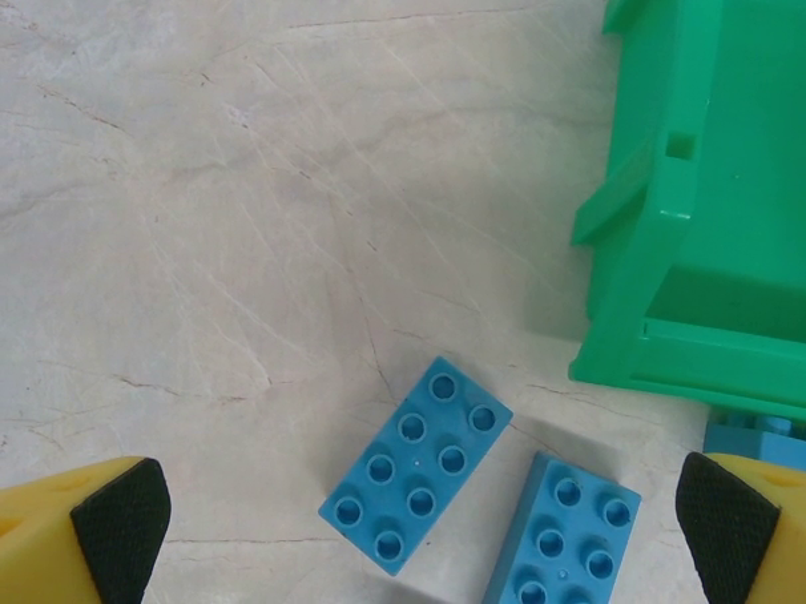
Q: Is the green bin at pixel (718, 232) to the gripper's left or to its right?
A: right
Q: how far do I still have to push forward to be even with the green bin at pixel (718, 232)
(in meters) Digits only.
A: 0.12
